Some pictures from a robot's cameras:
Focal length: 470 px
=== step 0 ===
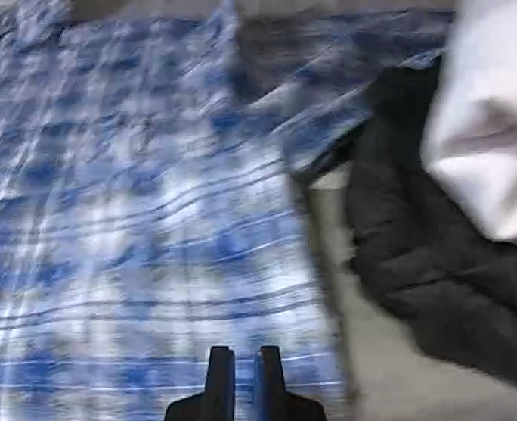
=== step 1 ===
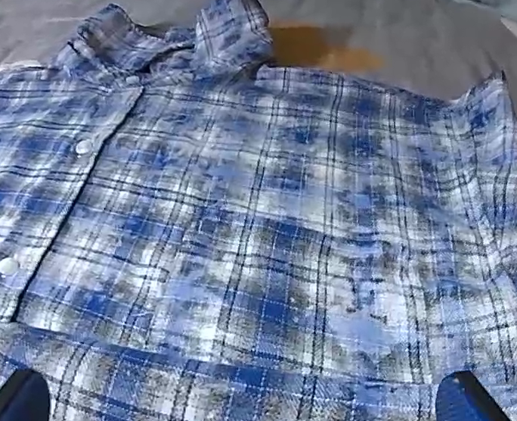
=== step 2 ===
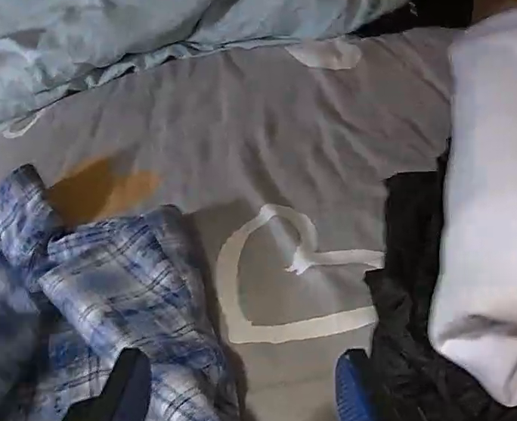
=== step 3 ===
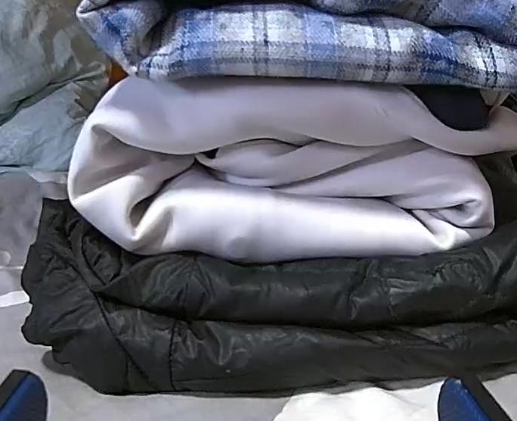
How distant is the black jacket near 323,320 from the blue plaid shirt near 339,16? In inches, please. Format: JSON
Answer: {"answer_in": 4.7}
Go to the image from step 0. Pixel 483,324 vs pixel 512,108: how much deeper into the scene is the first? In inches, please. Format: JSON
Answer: {"answer_in": 1.4}
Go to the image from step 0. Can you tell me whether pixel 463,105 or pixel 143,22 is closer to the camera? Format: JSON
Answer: {"answer": "pixel 463,105"}
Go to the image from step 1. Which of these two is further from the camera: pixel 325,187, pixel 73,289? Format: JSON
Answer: {"answer": "pixel 325,187"}
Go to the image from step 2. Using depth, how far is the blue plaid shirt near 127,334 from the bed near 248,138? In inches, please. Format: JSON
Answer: {"answer_in": 9.4}
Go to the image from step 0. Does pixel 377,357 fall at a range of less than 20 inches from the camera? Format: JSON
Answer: {"answer": true}
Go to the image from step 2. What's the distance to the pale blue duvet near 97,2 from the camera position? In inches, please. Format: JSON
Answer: {"answer_in": 21.3}
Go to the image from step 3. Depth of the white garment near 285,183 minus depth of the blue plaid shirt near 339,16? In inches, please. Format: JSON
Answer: {"answer_in": 1.4}
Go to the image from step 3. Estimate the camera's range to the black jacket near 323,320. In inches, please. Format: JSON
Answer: {"answer_in": 7.3}
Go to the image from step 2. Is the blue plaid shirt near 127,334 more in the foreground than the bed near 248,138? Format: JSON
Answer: {"answer": true}
